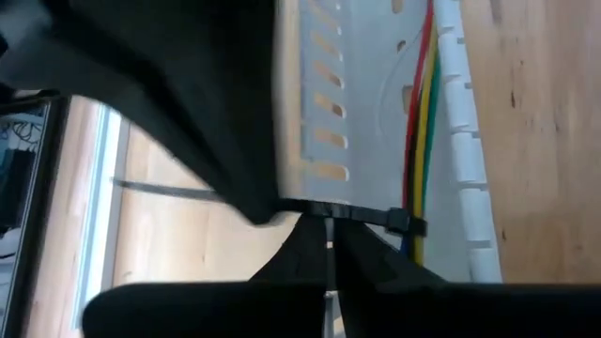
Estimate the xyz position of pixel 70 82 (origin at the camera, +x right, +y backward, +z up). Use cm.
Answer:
(-5.5, -7.2, 2.1)

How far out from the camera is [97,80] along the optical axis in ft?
0.231

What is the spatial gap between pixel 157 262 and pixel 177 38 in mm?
150

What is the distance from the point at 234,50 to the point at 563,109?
0.087 metres

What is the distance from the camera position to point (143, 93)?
0.071 metres

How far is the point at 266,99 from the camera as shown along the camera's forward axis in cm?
8.8

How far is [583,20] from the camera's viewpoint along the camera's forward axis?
0.253ft

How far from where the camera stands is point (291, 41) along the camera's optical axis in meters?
0.131

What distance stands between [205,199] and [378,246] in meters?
0.111

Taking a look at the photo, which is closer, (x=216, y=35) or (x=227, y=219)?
(x=216, y=35)

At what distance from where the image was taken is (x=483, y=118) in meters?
0.088

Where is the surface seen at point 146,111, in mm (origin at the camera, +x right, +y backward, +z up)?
(-38, -74, 15)

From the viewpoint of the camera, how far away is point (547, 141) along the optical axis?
7.9 cm

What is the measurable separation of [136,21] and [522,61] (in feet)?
0.327

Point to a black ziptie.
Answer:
[362,215]

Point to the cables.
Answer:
(420, 122)

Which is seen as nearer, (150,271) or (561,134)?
(561,134)

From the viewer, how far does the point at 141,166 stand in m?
0.202
